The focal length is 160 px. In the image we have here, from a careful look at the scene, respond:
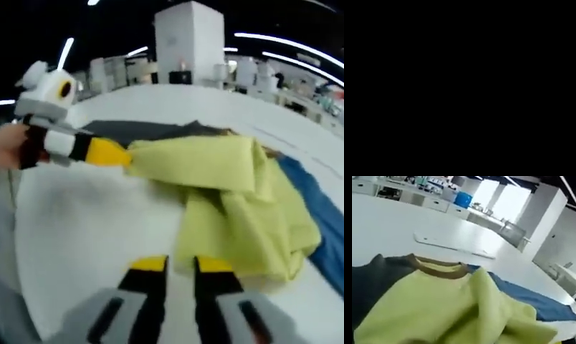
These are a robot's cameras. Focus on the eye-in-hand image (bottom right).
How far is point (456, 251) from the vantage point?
45.1 cm

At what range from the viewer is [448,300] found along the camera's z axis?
231 mm

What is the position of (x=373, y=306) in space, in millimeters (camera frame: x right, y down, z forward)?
(-111, 50, 157)

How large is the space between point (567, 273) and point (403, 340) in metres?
2.39

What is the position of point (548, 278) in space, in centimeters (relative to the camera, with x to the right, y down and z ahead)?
(44.4, 8.2, 72.9)

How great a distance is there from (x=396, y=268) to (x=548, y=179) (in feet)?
16.34

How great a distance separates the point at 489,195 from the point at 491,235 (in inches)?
251.32

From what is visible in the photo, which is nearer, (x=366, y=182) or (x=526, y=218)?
(x=366, y=182)

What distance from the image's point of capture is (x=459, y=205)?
2.67 meters

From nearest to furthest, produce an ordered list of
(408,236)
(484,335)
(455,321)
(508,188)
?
(484,335)
(455,321)
(408,236)
(508,188)

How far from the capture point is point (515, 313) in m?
0.26

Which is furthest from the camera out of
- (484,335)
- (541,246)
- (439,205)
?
(541,246)

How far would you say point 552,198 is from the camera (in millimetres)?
3704

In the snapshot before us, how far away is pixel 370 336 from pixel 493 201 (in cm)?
706.5

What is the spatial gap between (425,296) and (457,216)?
2452mm

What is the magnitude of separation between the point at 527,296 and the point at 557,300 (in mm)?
199

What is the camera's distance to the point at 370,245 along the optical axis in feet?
0.94

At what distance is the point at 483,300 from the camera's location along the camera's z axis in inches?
6.55

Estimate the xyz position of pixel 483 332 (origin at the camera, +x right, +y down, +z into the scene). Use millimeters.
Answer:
(18, 69, 137)

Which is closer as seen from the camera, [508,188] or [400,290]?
[400,290]

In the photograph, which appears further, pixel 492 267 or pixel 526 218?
pixel 526 218

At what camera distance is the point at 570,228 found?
14.008 ft

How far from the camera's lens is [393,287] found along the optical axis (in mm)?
203
